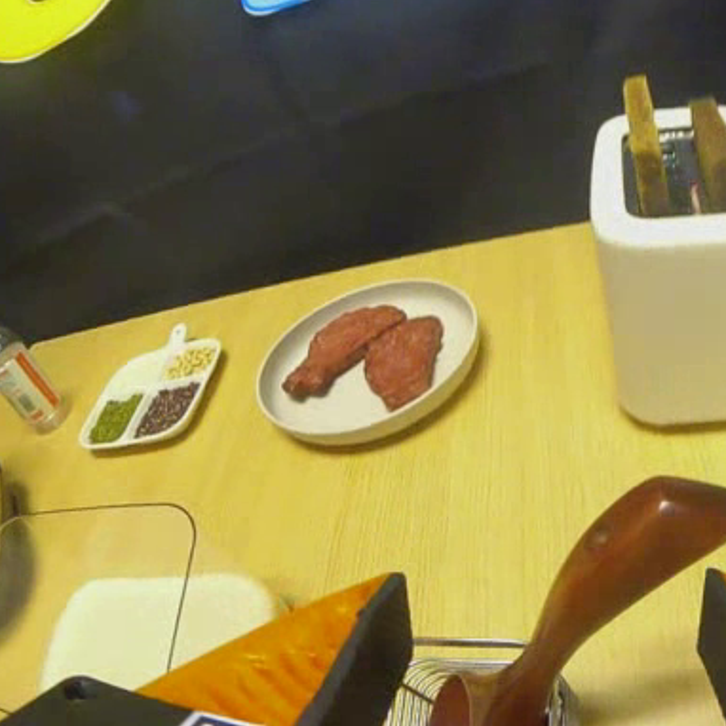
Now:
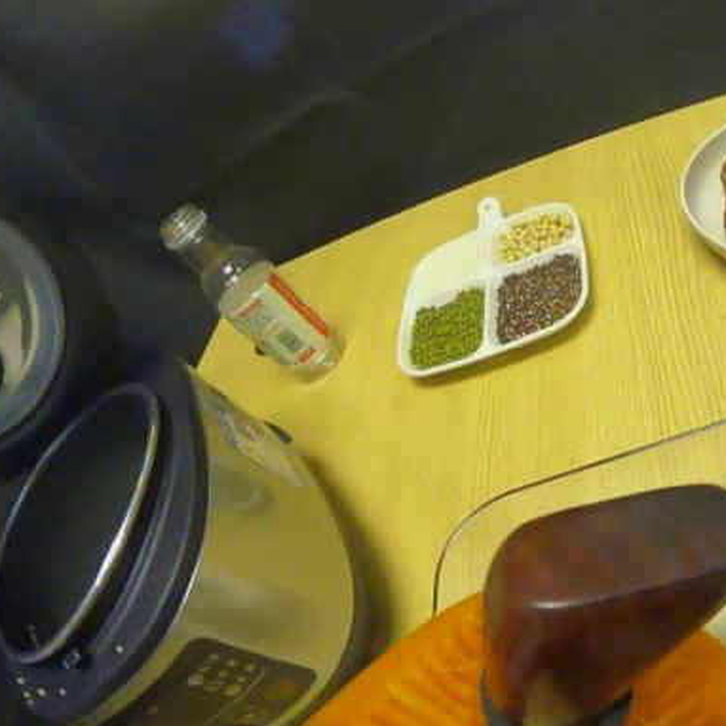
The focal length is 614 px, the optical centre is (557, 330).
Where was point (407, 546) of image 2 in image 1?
[47, 560]
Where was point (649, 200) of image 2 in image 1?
[275, 346]
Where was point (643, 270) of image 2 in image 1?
[237, 406]
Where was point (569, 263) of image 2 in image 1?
[194, 390]
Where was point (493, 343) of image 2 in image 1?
[129, 436]
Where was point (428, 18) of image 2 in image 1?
[180, 161]
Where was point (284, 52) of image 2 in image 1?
[82, 170]
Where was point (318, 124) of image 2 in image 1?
[98, 232]
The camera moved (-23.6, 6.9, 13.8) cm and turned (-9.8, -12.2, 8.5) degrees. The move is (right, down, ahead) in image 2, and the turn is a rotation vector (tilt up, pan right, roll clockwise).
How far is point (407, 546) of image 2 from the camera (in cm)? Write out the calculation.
Match in image 1: (47, 560)
Lens distortion: too large to triangulate
Depth by eye: about 33.8 cm
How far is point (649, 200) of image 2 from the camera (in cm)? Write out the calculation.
Match in image 1: (275, 346)
Lens distortion: too large to triangulate
Depth by eye: about 48.5 cm
